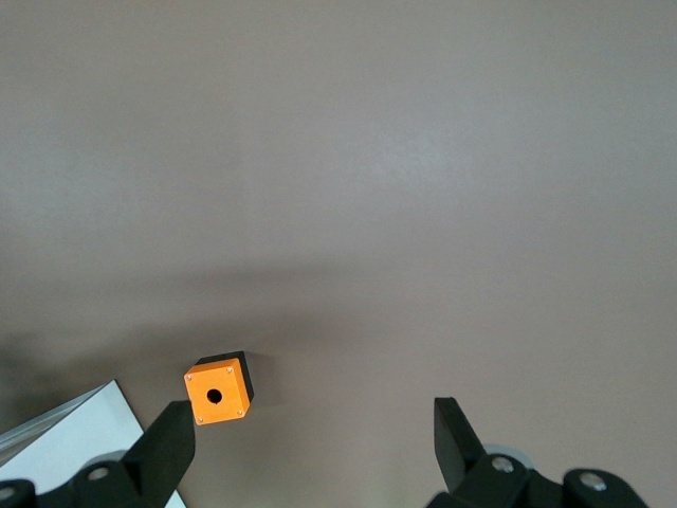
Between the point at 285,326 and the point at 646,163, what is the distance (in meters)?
0.578

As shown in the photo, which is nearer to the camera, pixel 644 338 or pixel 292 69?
pixel 292 69

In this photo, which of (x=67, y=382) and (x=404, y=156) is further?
(x=67, y=382)

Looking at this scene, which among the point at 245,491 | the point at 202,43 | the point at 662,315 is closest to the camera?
the point at 202,43

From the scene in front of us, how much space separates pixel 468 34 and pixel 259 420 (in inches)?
25.63

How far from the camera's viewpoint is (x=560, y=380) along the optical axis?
62.9 cm

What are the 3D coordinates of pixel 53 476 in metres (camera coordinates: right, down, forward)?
(-0.331, 0.255, 0.467)

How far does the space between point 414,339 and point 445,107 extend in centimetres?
34.2

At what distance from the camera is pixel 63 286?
62.4 cm

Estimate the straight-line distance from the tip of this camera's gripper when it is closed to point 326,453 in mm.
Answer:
554

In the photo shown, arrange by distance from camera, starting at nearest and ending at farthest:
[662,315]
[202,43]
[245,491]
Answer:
[202,43] < [662,315] < [245,491]

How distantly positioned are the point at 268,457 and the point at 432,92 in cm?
61.3

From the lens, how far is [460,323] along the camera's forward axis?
2.033 ft

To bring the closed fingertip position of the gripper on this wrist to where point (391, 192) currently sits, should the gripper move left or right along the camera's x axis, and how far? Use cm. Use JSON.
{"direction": "right", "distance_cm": 8.5}

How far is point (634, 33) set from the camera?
1.829 feet

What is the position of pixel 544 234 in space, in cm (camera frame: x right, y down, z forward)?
(29.9, -3.1, 59.9)

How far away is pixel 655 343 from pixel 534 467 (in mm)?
267

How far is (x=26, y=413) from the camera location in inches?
25.64

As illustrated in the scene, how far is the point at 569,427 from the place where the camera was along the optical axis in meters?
0.639

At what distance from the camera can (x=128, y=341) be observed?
24.95 inches

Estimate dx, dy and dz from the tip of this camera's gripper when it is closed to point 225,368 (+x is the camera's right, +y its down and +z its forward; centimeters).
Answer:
(-15.0, 9.8, 40.7)

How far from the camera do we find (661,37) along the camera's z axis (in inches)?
21.95

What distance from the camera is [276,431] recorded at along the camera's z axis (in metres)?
0.650

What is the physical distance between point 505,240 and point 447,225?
8.8 centimetres

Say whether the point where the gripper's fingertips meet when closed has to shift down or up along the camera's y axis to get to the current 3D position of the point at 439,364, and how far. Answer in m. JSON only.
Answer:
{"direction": "down", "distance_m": 0.108}

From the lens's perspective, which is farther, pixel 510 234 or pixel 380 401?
pixel 380 401

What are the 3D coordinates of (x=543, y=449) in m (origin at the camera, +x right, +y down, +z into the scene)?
(0.322, 0.308, 0.646)
